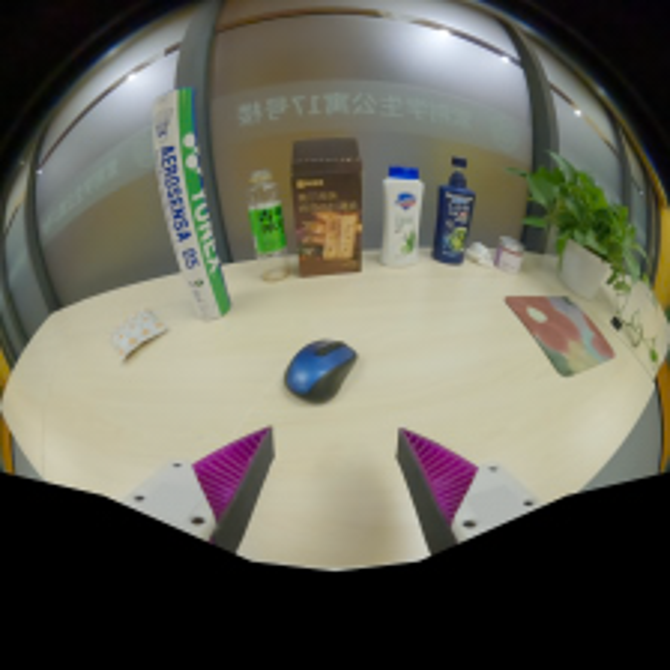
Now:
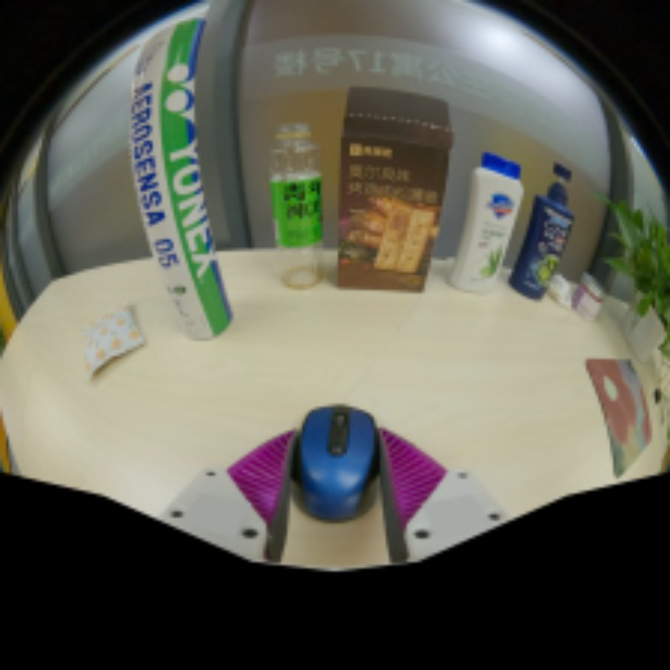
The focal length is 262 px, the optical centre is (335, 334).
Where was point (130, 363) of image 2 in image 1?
[157, 345]
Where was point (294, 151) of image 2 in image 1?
[263, 189]
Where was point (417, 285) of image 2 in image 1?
[355, 267]
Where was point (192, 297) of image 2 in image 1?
[207, 288]
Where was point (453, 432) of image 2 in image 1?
[384, 342]
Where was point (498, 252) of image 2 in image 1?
[411, 234]
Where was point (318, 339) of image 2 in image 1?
[291, 306]
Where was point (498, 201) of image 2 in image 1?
[403, 199]
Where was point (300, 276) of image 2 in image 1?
[274, 273]
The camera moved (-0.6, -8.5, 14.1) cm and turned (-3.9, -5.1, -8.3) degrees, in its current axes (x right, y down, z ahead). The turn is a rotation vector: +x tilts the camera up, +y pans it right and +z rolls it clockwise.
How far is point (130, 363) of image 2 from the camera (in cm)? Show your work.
Match in image 1: (157, 345)
Lens distortion: too large to triangulate
Depth by eye ≈ 24.6 cm
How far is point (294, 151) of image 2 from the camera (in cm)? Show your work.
Match in image 1: (263, 189)
Lens distortion: too large to triangulate
Depth by eye ≈ 22.3 cm
